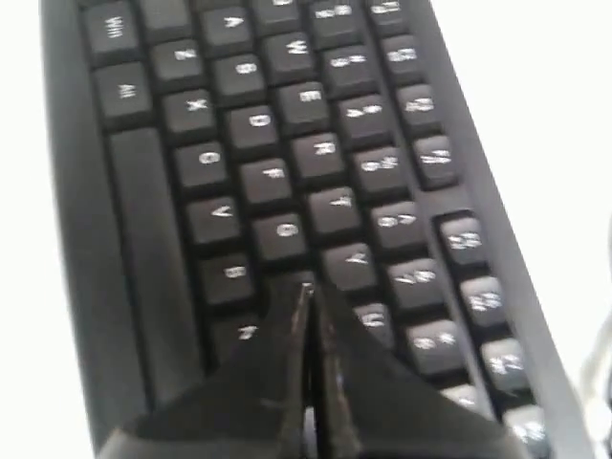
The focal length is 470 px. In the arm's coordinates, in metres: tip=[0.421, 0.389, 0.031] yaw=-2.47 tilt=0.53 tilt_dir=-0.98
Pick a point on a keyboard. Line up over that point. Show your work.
Keyboard: pixel (243, 143)
Going straight down, the gripper lands at: (304, 335)
Error right in the image ≈ -0.021 m
Error up in the image ≈ 0.060 m
Image right, in the arm's axes = (cos(yaw), sin(yaw)) = (cos(-2.47), sin(-2.47)) = (-0.783, -0.622)
Image up, in the arm's axes = (-sin(yaw), cos(yaw)) = (0.622, -0.783)
Move = error right × image right + error up × image up = -0.021 × (-0.783, -0.622) + 0.060 × (0.622, -0.783) = (0.054, -0.034) m
New position = tip + move = (0.421, 0.389) + (0.054, -0.034) = (0.475, 0.355) m
Distance to move = √(0.054² + (-0.034)²) = 0.064 m
Already lined up (within 0.02 m)? 0.064 ≥ 0.02, so no
